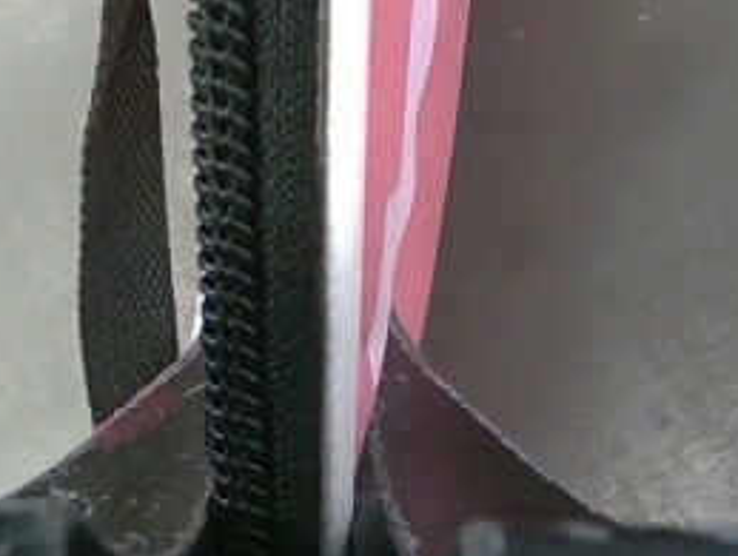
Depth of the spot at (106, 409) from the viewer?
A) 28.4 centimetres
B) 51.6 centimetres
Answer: A) 28.4 centimetres
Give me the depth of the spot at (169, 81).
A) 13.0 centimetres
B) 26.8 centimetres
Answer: B) 26.8 centimetres
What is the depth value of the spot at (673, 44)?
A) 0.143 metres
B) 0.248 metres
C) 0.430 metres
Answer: B) 0.248 metres
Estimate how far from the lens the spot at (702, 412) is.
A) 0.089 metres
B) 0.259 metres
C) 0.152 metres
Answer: B) 0.259 metres
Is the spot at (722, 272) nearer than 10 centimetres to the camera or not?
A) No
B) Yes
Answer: A) No
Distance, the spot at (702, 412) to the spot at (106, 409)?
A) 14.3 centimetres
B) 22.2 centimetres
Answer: A) 14.3 centimetres
